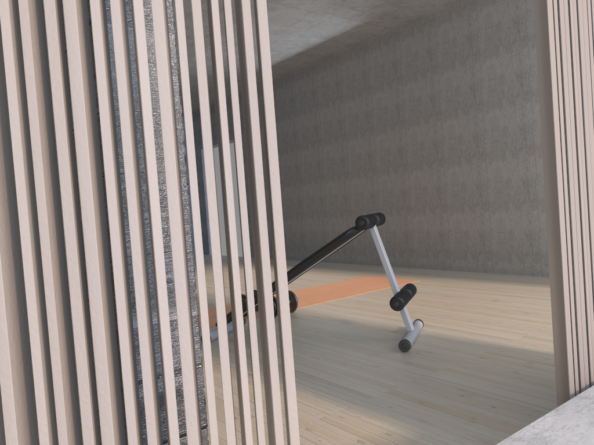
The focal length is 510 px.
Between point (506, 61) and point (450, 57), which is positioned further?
point (450, 57)

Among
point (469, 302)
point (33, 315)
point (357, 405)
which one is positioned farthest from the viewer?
point (469, 302)

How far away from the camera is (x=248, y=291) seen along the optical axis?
80 centimetres

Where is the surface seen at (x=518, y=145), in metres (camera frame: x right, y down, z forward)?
(2.09, -0.73, 4.85)

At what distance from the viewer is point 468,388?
7.17 feet

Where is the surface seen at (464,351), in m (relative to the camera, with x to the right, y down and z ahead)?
(0.88, 0.68, 2.70)

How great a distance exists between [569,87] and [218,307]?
1232 mm

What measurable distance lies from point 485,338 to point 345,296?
5.60 ft

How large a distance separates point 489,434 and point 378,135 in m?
4.85

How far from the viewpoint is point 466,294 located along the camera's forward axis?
4.23 metres

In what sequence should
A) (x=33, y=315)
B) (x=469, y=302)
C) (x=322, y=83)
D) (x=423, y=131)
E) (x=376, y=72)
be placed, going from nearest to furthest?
(x=33, y=315) < (x=469, y=302) < (x=423, y=131) < (x=376, y=72) < (x=322, y=83)

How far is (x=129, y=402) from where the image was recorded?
68 centimetres

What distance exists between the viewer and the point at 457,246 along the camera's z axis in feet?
18.0

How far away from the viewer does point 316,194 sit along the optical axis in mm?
7289

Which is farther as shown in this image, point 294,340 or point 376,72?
point 376,72

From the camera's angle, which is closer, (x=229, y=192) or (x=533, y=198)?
(x=229, y=192)

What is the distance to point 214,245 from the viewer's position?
77 centimetres

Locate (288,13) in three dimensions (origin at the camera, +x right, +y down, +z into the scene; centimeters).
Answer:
(-8, -211, 518)

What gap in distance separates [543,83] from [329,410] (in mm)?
1419

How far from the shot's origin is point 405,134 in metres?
5.93

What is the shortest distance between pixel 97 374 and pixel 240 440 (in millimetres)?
1332

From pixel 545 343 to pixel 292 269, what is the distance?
1433 mm

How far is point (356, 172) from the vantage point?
6614 mm
